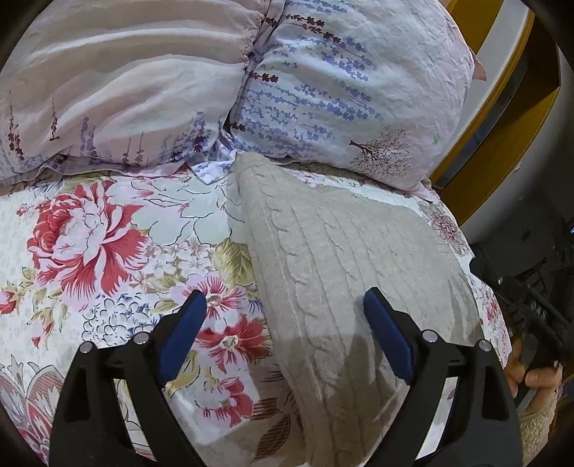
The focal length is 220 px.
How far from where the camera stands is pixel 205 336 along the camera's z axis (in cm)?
11.8

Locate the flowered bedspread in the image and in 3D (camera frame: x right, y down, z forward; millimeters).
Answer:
(107, 230), at (-132, -4, 125)

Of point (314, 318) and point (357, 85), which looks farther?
point (357, 85)

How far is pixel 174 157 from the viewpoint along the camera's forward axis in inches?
7.14

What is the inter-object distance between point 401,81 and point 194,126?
25.1cm

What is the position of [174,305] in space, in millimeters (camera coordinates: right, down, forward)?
(-68, 43, 119)

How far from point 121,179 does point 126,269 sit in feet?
0.30

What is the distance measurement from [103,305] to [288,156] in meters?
0.24

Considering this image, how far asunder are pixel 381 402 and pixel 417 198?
17.10 inches

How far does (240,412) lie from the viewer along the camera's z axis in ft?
0.31

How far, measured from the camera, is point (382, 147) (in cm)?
27.8

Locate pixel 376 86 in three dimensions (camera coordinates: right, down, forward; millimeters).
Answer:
(108, -177, 202)

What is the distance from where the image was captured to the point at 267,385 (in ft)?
0.37

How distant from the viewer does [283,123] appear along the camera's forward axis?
0.720ft

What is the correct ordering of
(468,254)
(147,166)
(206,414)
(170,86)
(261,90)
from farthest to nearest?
(468,254), (261,90), (147,166), (170,86), (206,414)

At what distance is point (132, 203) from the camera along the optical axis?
147 millimetres

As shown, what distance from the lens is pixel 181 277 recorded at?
0.432 ft

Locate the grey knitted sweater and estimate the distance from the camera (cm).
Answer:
[344,259], 13.5 cm

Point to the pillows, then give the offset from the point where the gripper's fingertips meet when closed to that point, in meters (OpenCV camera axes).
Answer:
(340, 90), offset (0.062, -0.197, 0.072)

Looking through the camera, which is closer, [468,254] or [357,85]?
[357,85]
